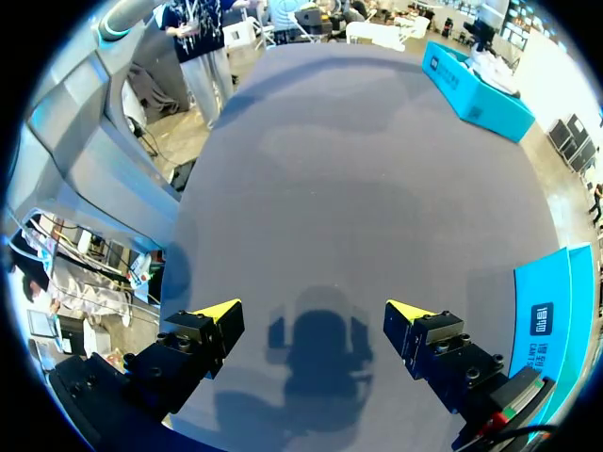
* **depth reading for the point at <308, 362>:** 21.6 cm
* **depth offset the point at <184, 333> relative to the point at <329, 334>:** -16.6 cm
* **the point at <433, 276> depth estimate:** 24.4 cm
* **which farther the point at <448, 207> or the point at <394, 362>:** the point at <448, 207>
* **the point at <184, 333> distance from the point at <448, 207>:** 36.7 cm
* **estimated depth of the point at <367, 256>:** 26.1 cm
